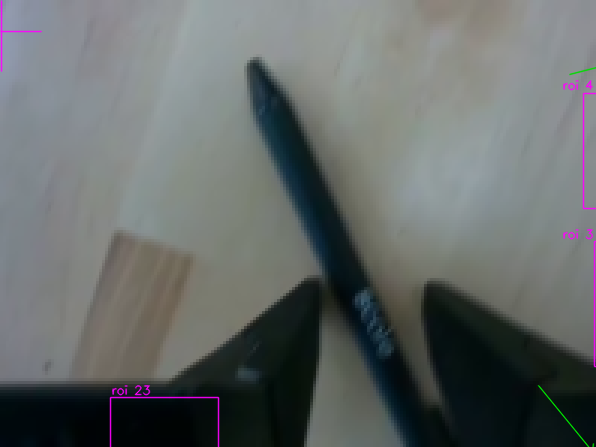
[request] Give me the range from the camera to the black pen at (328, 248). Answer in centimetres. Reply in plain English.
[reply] Looks like 10.5 cm.
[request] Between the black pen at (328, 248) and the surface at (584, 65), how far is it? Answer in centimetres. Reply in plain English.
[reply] Best guess: 8.6 cm.
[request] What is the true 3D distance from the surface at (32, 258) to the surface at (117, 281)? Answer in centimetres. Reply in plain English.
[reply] About 2.5 cm.
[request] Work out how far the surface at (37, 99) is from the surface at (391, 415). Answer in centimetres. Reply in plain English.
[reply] About 13.3 cm.
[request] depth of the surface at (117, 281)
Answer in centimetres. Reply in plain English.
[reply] Its depth is about 11.9 cm.
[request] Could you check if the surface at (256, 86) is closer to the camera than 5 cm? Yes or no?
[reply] No.
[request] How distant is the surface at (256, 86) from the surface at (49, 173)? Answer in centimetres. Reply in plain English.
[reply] 6.3 cm
